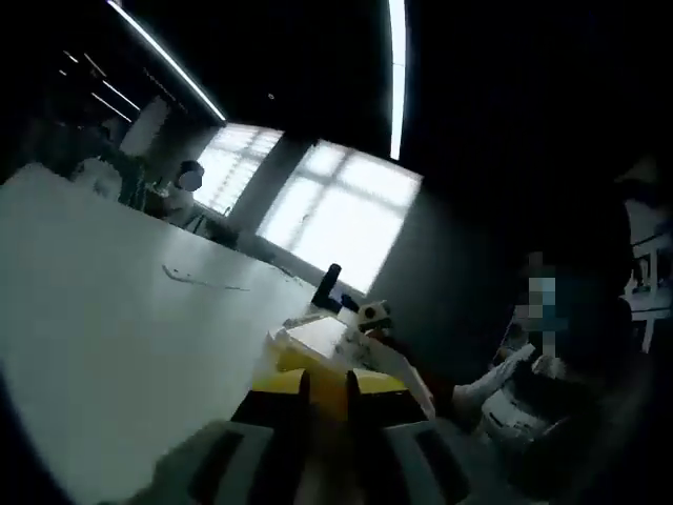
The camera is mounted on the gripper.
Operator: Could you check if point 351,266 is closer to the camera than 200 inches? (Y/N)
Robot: Y.
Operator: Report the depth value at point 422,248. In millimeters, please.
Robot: 2506 millimeters.
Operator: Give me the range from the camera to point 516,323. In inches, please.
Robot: 62.8 inches.
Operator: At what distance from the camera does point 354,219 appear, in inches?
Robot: 110.1 inches.
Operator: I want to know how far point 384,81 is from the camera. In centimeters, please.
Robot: 178.5 centimeters.
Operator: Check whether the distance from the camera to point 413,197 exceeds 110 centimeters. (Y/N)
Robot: Y.
